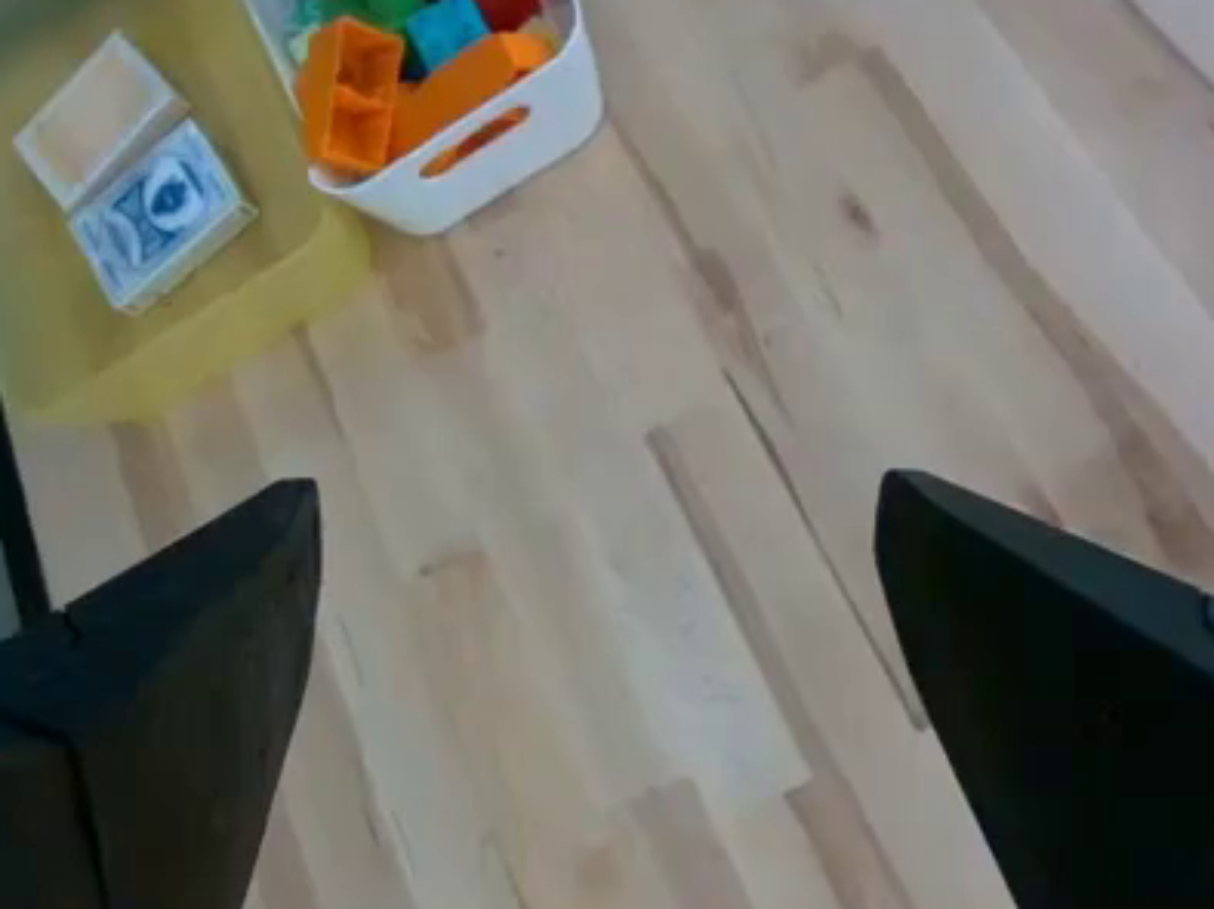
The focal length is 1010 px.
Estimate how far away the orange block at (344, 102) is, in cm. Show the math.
Actual size ≈ 6.9 cm
Edges: (335, 168), (357, 22)
Size in pixels = √((357 - 335)² + (168 - 22)²) = 148 px
Depth = focal length · actual size / size in pixels = 1010 · 6.9 / 148 = 47.1 cm
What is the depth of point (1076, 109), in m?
0.422
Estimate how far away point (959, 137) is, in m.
0.434
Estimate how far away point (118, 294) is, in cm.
53.0
